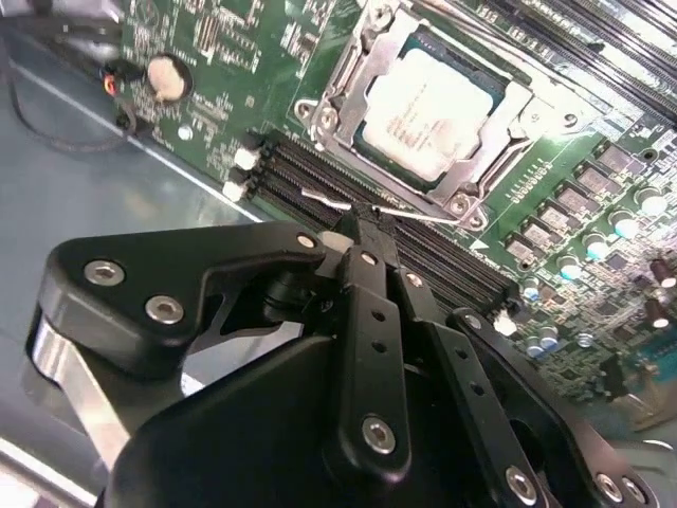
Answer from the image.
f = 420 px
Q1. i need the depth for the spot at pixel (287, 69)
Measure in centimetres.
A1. 18.4 centimetres.

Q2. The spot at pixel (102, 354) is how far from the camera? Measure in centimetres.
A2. 6.7 centimetres.

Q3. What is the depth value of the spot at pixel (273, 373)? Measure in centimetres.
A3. 7.3 centimetres.

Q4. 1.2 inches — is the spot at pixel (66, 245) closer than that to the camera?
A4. No.

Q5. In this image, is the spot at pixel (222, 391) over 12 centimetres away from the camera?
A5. No.

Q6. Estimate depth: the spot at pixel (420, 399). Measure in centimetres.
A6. 8.4 centimetres.

